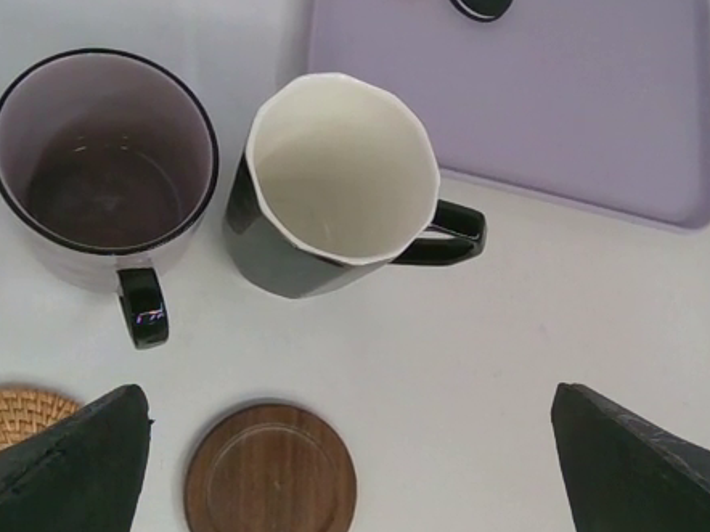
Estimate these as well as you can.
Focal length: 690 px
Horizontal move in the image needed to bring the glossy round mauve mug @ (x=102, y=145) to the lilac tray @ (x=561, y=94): right.
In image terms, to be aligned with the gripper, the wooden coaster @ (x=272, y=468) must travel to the right.
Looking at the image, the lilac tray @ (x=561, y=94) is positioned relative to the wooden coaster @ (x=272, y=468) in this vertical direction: up.
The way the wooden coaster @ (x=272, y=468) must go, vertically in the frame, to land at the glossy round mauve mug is up.
